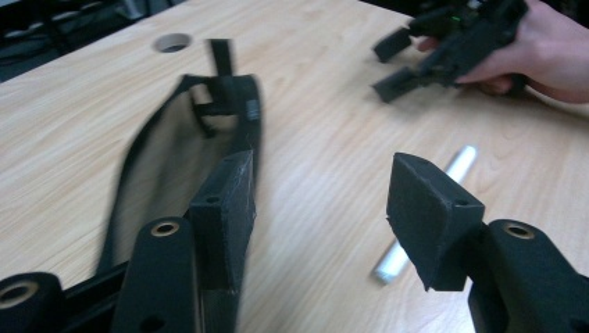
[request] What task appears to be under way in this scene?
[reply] The task may be to pick up the slim white object and place it in the dark pouch.
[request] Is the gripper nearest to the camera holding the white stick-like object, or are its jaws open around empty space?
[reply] The jaws are open and do not appear to be holding the white object.
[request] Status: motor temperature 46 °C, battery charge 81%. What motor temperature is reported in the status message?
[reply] 46 °C
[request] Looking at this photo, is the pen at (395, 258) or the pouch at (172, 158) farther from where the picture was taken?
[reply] the pouch
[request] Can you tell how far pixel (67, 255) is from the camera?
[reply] around 212 millimeters
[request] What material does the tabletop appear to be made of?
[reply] The tabletop appears to be made of light-coloured wood or a wood-effect laminate.
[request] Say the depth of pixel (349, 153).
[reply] around 267 millimeters
